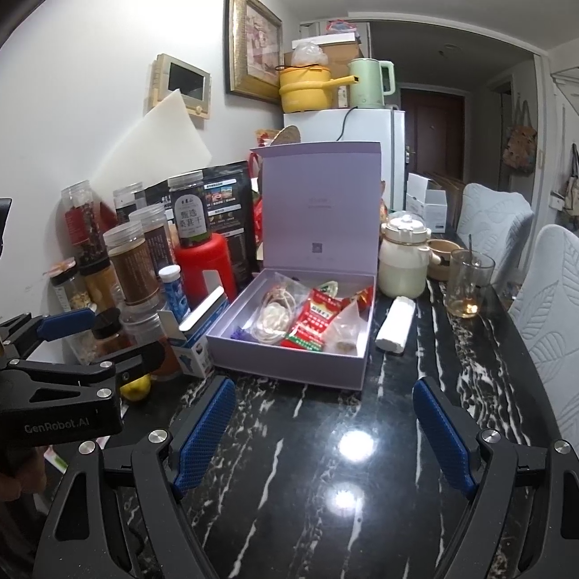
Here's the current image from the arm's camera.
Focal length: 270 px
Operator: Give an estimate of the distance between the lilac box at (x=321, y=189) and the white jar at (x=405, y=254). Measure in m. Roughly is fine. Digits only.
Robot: 0.19
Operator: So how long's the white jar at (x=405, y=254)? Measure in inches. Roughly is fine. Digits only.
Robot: 6
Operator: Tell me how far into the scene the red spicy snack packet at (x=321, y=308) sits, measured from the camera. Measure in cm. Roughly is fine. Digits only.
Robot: 44
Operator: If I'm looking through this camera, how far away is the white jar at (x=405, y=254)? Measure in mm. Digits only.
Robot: 463
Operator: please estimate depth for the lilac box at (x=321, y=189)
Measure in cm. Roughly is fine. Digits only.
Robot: 46
